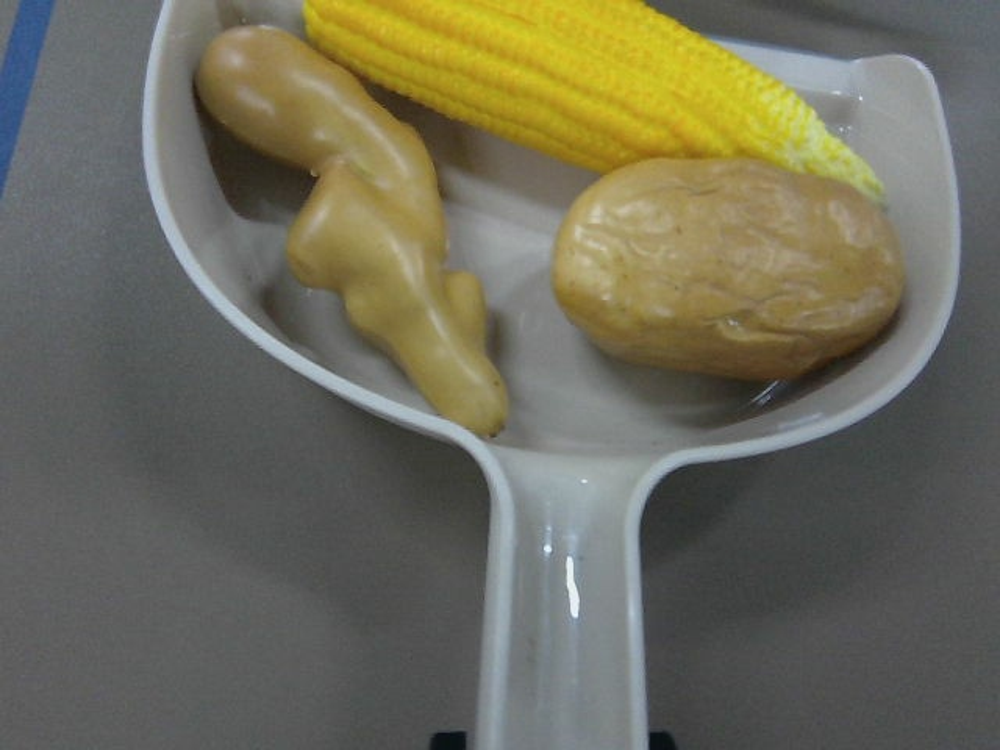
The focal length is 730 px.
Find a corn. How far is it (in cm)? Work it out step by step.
Location: (602, 85)
Endpoints: (333, 58), (809, 105)
Apparent size = sqrt((809 - 333)**2 + (105 - 58)**2) = 478 px
True size ~ 13.9 cm
Distance from the camera = focal length * true size / apparent size = 730 * 13.9 / 478 = 21.2 cm
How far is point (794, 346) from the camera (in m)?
0.191
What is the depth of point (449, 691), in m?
0.201
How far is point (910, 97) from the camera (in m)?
0.235
